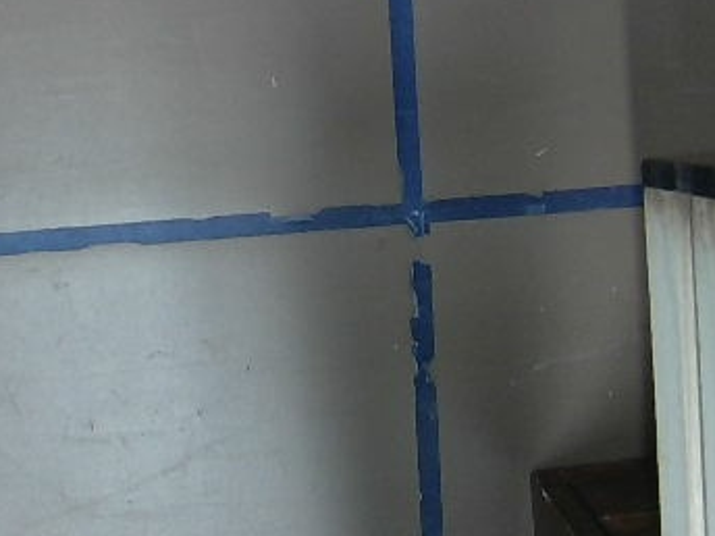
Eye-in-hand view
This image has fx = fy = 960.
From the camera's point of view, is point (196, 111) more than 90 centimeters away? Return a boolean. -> False
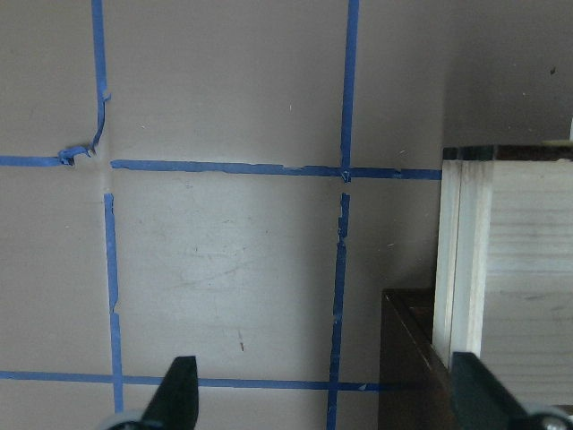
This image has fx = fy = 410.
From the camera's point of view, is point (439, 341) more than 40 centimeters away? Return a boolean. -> False
